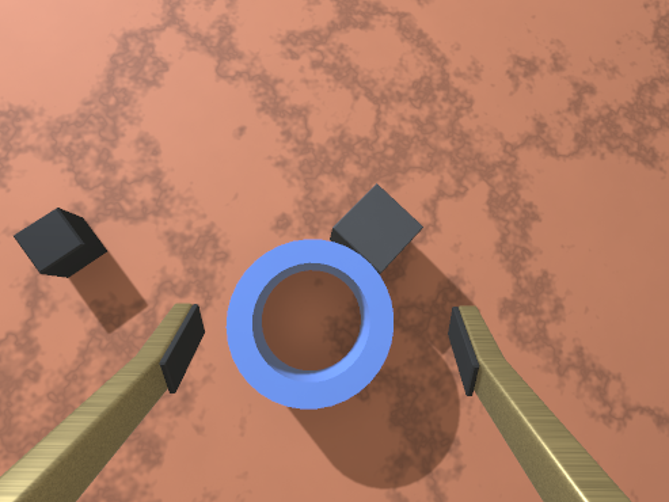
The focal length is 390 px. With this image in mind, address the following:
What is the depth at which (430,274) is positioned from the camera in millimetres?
310

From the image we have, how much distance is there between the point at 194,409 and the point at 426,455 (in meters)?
0.174

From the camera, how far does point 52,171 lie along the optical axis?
1.002 ft

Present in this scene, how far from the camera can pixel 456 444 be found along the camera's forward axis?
0.291m

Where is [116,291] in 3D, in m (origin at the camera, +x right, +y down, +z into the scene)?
(-0.161, 0.029, 0.295)

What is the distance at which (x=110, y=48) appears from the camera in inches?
12.73

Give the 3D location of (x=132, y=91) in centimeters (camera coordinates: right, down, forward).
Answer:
(-16.4, -13.0, 31.9)

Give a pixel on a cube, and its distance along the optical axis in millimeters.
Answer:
(376, 228), 266 millimeters

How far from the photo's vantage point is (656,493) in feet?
0.962

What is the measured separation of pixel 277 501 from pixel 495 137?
33.6 centimetres

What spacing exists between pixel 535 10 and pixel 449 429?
385mm

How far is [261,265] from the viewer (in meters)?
0.255

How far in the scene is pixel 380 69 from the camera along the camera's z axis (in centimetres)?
33.5

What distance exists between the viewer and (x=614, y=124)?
0.340 meters

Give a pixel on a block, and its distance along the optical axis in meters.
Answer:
(60, 243), 0.266 meters
